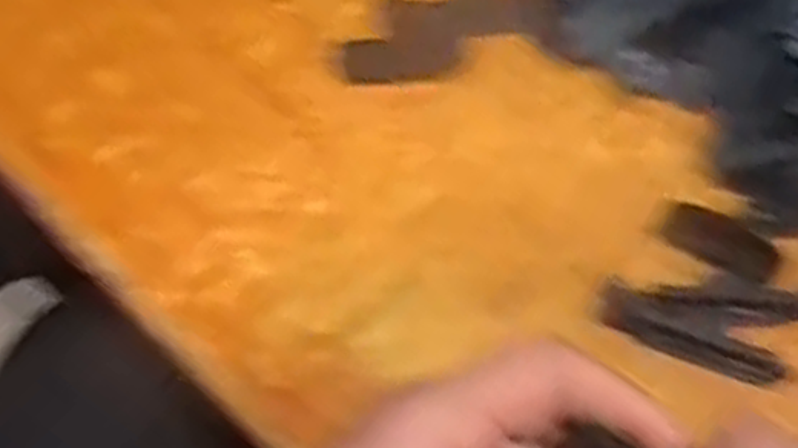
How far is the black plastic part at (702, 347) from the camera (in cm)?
42.0
